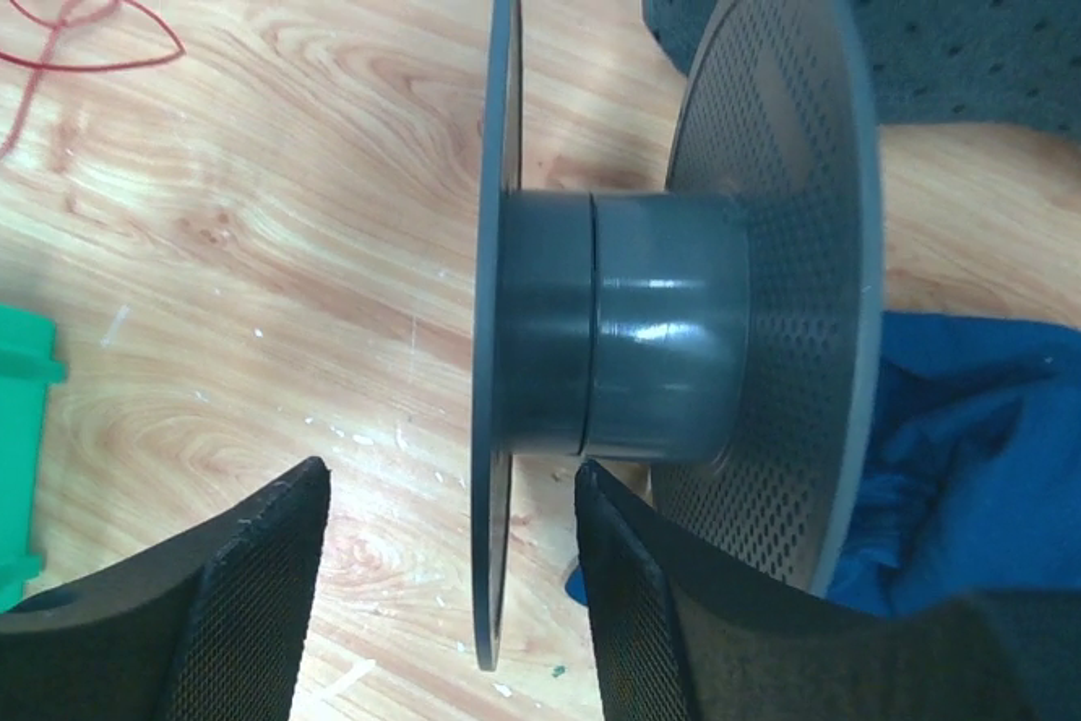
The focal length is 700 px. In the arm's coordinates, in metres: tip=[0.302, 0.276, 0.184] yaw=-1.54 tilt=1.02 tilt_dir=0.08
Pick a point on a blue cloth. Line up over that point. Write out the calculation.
Blue cloth: at (1016, 474)
Spot straight below the gripper: (495, 483)
Error right in the image ≈ 0.182 m
Error up in the image ≈ 0.001 m
Image right, in the arm's axes = (cos(yaw), sin(yaw)) = (cos(-1.54), sin(-1.54)) = (0.031, -1.000)
Image up, in the arm's axes = (-sin(yaw), cos(yaw)) = (1.000, 0.031)
Move = error right × image right + error up × image up = 0.182 × (0.031, -1.000) + 0.001 × (1.000, 0.031) = (0.007, -0.182) m
Goal = tip + move = (0.302, 0.276) + (0.007, -0.182) = (0.309, 0.094) m
Length of the move = √(0.007² + (-0.182)²) = 0.182 m
Lined up already (within 0.02 m)? 0.182 ≥ 0.02, so no
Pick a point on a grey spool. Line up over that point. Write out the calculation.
Grey spool: at (677, 304)
Spot straight below the gripper: (495, 483)
Error right in the image ≈ 0.051 m
Error up in the image ≈ 0.039 m
Image right, in the arm's axes = (cos(yaw), sin(yaw)) = (cos(-1.54), sin(-1.54)) = (0.031, -1.000)
Image up, in the arm's axes = (-sin(yaw), cos(yaw)) = (1.000, 0.031)
Move = error right × image right + error up × image up = 0.051 × (0.031, -1.000) + 0.039 × (1.000, 0.031) = (0.041, -0.050) m
Goal = tip + move = (0.302, 0.276) + (0.041, -0.050) = (0.343, 0.226) m
Length of the move = √(0.041² + (-0.050)²) = 0.065 m
Lined up already (within 0.02 m)? 0.065 ≥ 0.02, so no
